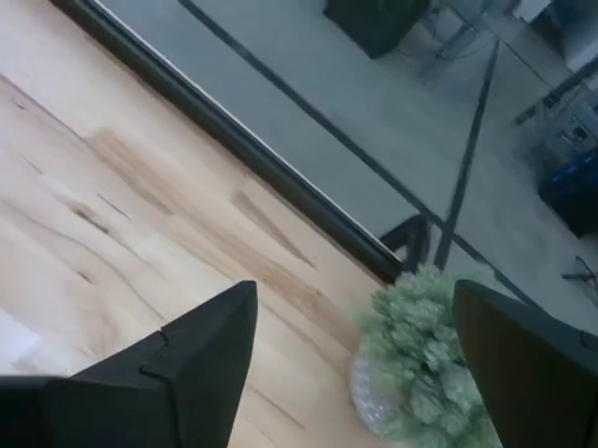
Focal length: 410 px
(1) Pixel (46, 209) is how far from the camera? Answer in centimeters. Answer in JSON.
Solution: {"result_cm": 29.3}
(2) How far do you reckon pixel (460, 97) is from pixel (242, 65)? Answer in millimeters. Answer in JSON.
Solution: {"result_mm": 1867}
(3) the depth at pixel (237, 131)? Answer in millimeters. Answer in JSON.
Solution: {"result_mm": 406}
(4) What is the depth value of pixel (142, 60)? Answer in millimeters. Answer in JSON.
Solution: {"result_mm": 387}
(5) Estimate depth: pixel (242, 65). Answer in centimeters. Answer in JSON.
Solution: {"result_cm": 186.0}
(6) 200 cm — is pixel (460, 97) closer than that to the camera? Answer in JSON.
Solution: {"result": false}
